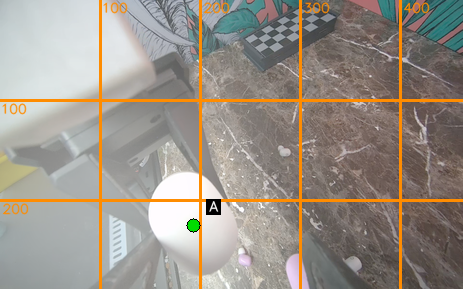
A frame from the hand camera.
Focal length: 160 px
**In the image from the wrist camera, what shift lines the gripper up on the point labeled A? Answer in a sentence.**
Aiming the tool tip at the point labeled A without moving forward requires 1.9 centimeters to the left and 1.2 centimeters up.

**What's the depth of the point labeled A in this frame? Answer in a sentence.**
From the lens, the point labeled A is about 8.9 centimeters away.

